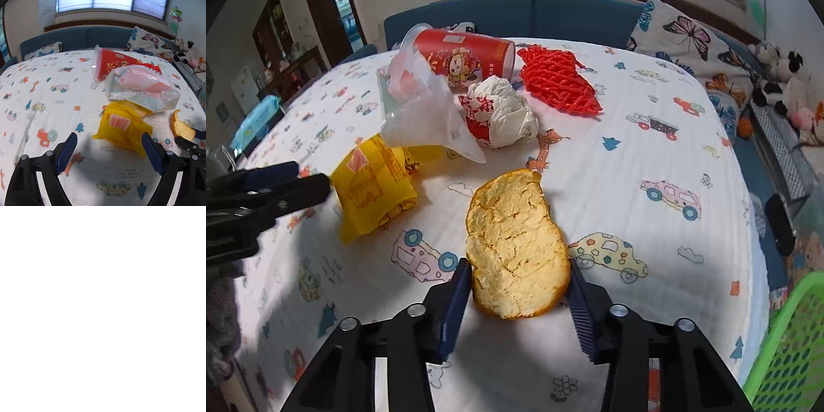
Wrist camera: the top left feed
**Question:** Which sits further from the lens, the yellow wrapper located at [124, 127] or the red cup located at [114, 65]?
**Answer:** The red cup sits farther back.

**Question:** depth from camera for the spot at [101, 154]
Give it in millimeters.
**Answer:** About 140 millimeters.

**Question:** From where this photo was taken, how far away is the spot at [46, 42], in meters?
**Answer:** Roughly 0.906 meters from the viewpoint.

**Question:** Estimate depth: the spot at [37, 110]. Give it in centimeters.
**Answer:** Estimated at 18.9 centimeters.

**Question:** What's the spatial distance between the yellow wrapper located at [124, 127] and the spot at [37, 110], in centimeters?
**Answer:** roughly 19.4 centimeters

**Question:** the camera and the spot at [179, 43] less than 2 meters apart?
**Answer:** yes

